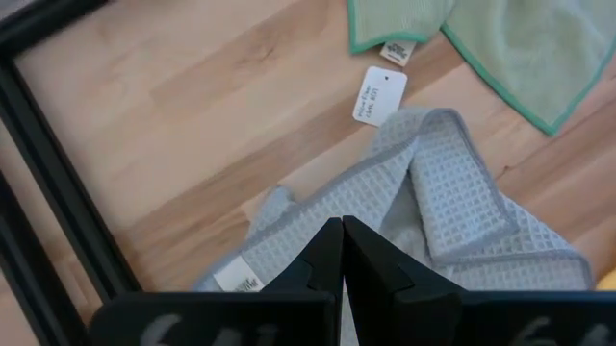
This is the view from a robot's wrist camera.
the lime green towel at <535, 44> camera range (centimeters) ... 26.9
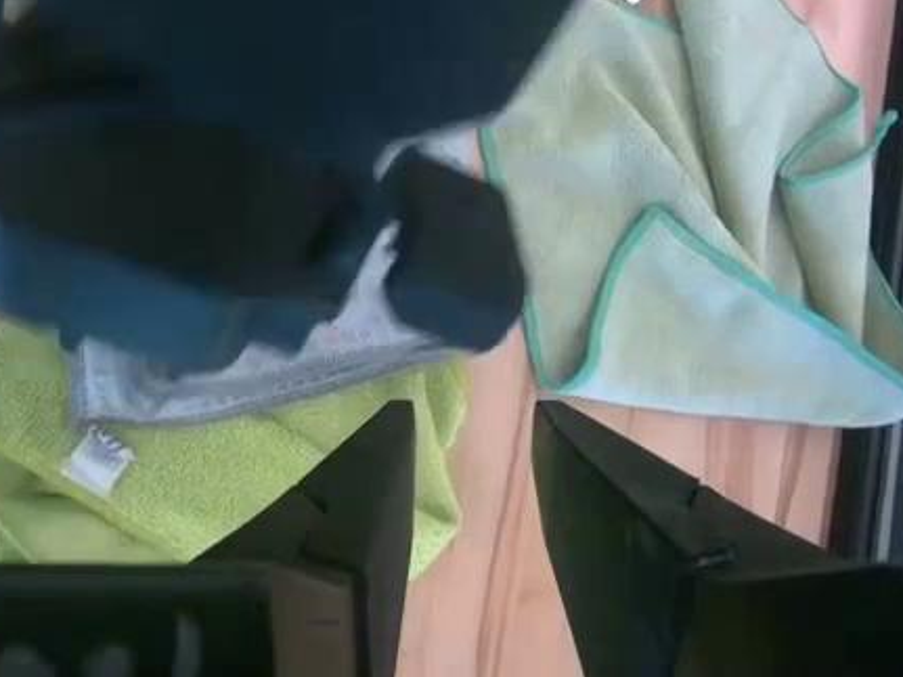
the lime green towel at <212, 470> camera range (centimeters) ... 28.3
